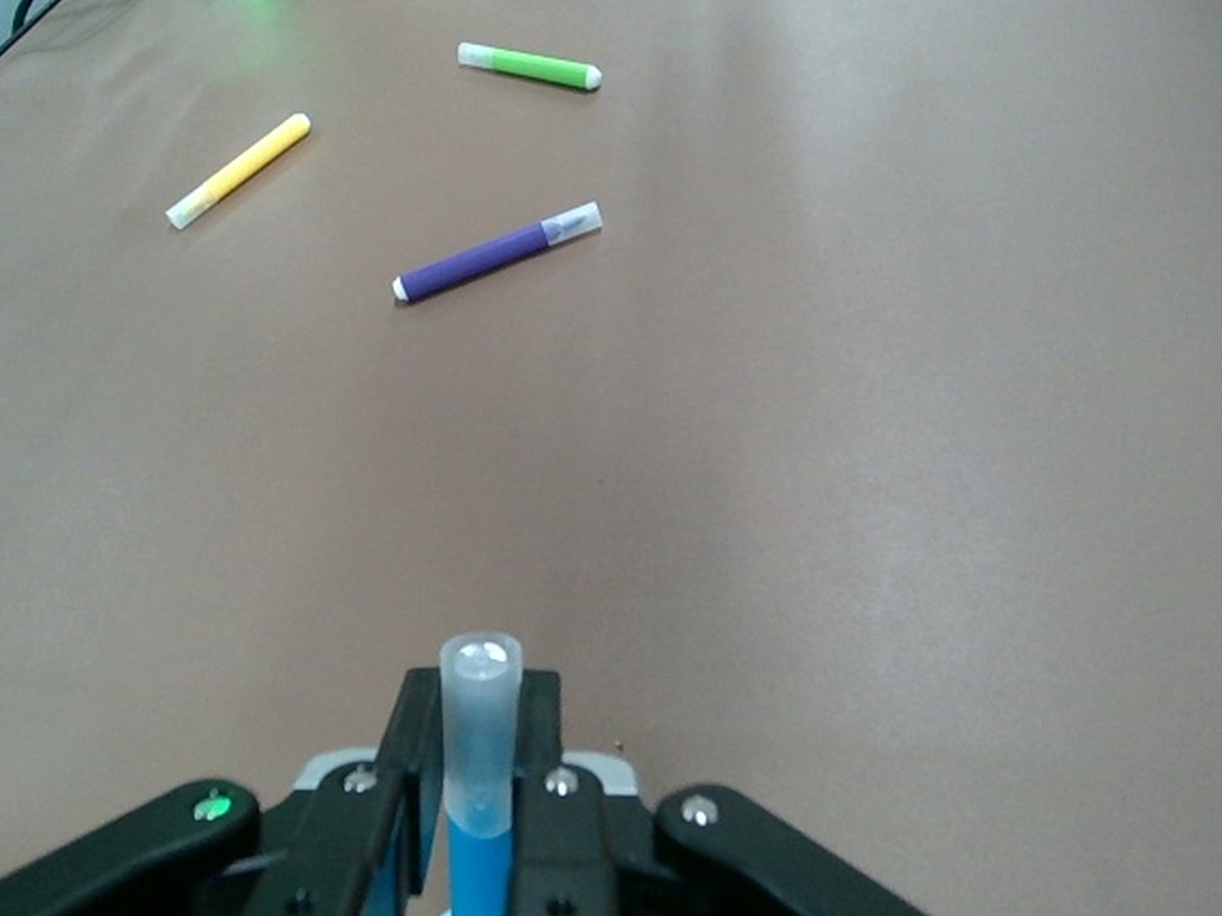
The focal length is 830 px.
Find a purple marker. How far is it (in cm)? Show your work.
Location: (544, 236)
Edges: (393, 293), (599, 215)
Span in the image = sqrt((599 - 393)^2 + (293 - 215)^2) = 220 px
Real span: about 13.2 cm
Distance from the camera = focal length * real span / span in the image = 830 * 13.2 / 220 = 49.8 cm
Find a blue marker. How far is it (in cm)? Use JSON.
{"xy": [482, 664], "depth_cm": 14.4}
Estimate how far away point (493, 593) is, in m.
0.373
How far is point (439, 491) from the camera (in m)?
0.414
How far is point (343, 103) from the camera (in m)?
0.660
